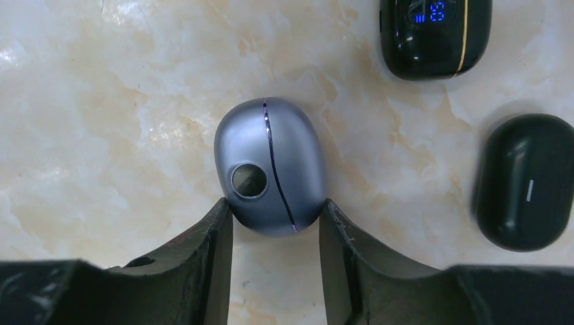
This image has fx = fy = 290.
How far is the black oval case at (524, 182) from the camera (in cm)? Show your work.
Real size ≈ 6.4 cm
Edge pixels: (524, 114), (524, 250)
Apparent size = 250 − 114 = 136 px
Depth = focal length × real size / apparent size = 290 × 6.4 / 136 = 13.6 cm
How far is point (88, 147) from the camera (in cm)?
14.9
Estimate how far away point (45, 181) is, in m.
0.15
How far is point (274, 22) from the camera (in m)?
0.14
